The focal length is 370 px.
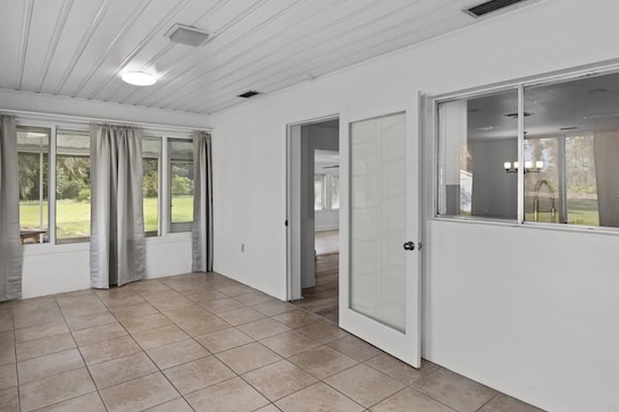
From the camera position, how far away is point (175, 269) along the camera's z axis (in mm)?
5956

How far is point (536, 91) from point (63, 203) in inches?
221

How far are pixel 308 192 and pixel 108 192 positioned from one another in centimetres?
282

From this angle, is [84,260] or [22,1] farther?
[84,260]

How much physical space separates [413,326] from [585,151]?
1704 mm

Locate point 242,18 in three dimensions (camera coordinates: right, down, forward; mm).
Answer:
(-474, -1322, 2560)

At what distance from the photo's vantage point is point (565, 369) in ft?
7.95

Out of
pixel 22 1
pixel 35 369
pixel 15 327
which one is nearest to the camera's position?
pixel 22 1

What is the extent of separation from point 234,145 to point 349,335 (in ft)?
10.8

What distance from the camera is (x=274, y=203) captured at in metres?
4.80

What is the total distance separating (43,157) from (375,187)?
449 centimetres

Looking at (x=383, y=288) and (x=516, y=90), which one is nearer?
(x=516, y=90)

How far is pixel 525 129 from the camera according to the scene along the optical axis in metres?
2.65

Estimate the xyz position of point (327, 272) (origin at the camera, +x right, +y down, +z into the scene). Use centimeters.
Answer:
(30, 113, 637)

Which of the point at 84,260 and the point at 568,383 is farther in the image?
the point at 84,260

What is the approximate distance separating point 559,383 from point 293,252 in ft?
9.55

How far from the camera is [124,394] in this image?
261cm

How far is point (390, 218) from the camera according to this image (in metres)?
3.36

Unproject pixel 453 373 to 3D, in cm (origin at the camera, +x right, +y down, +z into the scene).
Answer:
(110, 129, 296)

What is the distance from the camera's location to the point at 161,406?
8.12 ft

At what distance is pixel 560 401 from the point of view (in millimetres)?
2445

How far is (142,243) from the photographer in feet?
18.1

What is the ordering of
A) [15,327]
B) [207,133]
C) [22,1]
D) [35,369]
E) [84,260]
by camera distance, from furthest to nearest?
[207,133] > [84,260] > [15,327] > [35,369] > [22,1]
